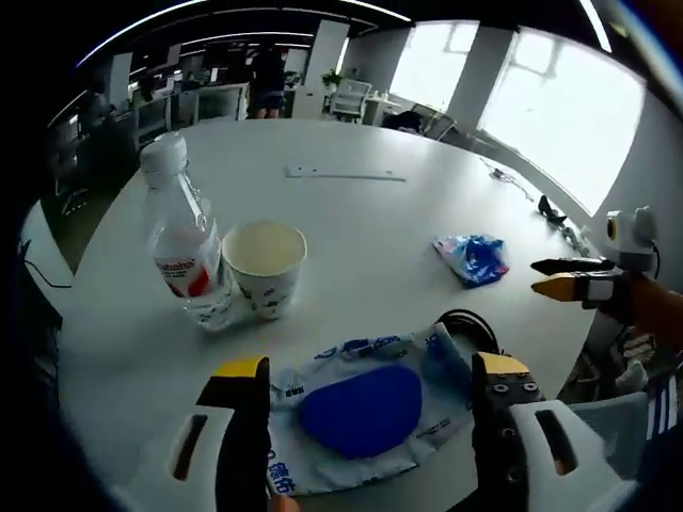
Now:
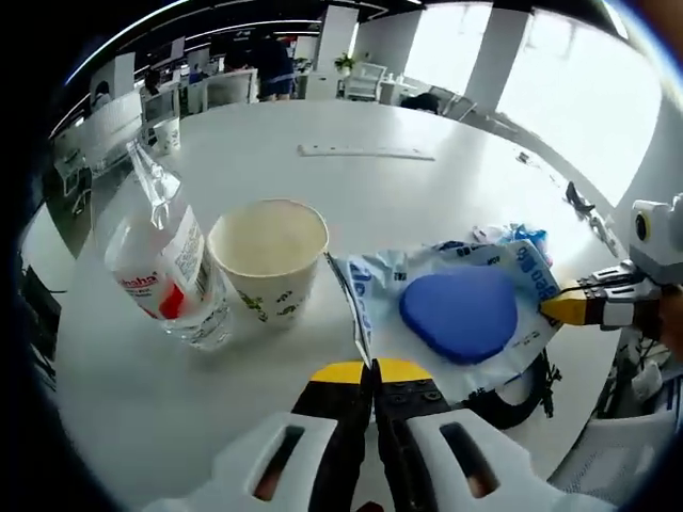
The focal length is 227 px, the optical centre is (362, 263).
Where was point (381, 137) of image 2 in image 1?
[360, 158]
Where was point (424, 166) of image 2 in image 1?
[396, 187]
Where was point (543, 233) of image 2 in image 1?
[500, 242]
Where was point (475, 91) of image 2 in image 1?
[457, 108]
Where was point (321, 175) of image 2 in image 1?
[305, 195]
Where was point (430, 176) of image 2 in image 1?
[401, 196]
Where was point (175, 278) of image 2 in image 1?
[206, 266]
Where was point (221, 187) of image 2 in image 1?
[219, 202]
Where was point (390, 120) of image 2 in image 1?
[370, 141]
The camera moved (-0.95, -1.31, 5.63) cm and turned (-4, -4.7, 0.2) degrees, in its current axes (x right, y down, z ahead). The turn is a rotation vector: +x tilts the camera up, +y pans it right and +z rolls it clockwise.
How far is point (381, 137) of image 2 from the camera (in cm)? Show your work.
Same point in image 1: (360, 158)
Lens distortion: too large to triangulate
Estimated depth ≈ 48.8 cm
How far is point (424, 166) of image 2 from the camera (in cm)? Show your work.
Same point in image 1: (396, 187)
Lens distortion: too large to triangulate
Estimated depth ≈ 41.2 cm
